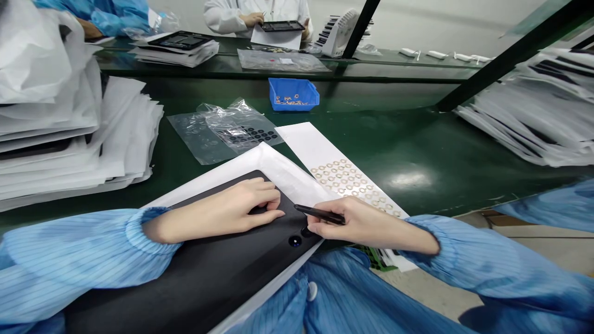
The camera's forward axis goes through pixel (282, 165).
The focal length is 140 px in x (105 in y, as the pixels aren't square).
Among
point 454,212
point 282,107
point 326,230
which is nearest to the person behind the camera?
point 326,230

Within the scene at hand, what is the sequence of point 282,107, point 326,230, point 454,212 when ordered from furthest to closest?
point 282,107 → point 454,212 → point 326,230

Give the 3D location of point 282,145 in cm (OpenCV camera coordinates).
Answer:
(0.0, -5.9, 31.4)

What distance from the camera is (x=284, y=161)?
0.242 metres

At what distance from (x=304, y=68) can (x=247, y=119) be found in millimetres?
599

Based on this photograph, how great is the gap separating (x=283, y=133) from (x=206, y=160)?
183 millimetres

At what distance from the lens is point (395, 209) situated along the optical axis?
0.247 m

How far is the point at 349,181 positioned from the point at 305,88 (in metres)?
0.392

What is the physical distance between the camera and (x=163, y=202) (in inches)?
7.43

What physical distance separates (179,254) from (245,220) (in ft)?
0.271

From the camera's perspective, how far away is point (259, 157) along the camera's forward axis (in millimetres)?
246

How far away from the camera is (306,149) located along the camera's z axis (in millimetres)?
311

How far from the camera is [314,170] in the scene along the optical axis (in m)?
0.278

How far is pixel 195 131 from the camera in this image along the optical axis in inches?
12.25

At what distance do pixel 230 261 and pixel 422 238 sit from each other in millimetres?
191

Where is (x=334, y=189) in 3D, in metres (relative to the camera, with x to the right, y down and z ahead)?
(0.093, 0.056, 0.258)

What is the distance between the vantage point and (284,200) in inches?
8.08

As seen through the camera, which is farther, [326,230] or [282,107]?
[282,107]

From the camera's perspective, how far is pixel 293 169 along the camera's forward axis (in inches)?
9.22

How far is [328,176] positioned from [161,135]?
35.2 centimetres

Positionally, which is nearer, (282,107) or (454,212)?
(454,212)

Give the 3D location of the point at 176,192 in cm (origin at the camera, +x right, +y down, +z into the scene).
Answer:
(-14.8, 4.9, 20.1)
